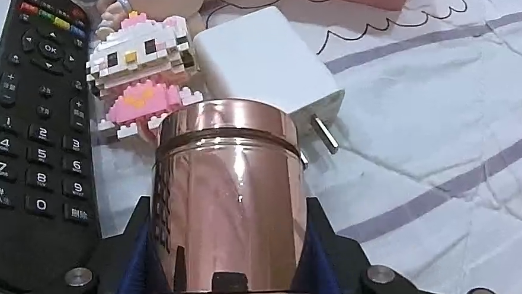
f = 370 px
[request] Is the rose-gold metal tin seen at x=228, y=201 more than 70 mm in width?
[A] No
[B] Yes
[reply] A
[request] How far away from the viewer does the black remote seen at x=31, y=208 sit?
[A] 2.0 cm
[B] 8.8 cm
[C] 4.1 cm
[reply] B
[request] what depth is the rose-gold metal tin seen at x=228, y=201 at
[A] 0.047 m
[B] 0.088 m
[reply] B
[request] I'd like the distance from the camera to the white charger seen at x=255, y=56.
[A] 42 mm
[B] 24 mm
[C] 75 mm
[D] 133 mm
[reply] D
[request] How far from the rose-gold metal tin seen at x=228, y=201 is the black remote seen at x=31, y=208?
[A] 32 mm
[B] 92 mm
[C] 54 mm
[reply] C
